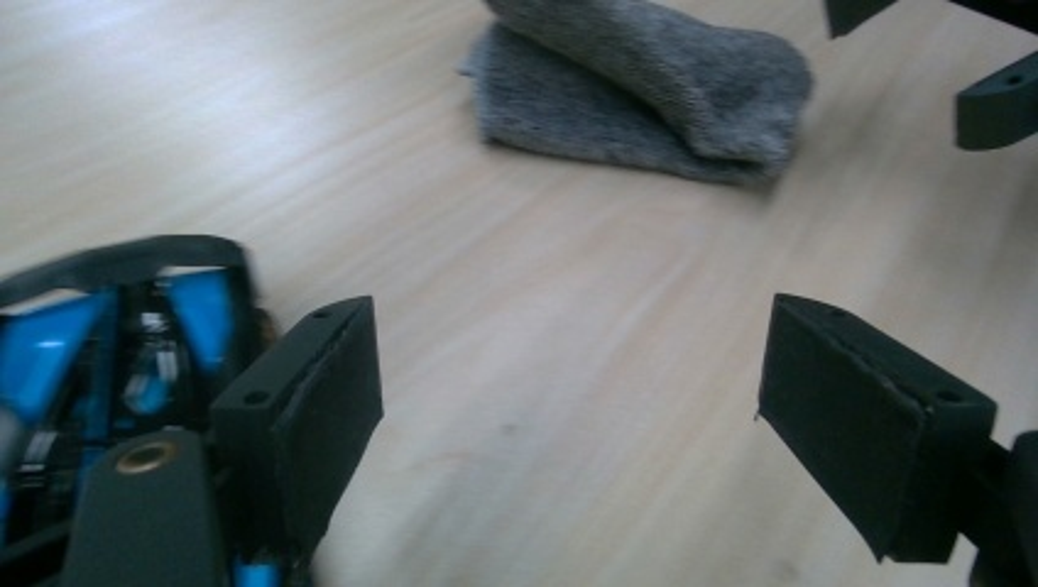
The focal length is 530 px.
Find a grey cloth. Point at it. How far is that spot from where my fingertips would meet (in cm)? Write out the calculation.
Where the fingertips would meet: pixel (564, 329), depth ≈ 11.4 cm
Grey cloth: pixel (620, 84), depth ≈ 22.0 cm
Ahead = object depth - fingertip depth = 22.0 - 11.4 = 10.6 cm
Right of the fingertips ≈ 3.2 cm
Down from the fingertips ≈ -9.4 cm
Straight-line distance = √(ahead² + right² + down²) = √(10.6² + 3.2² + (-9.4)²) = 14.5 cm
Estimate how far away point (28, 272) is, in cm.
14.1
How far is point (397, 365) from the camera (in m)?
0.17
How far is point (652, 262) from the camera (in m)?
0.20
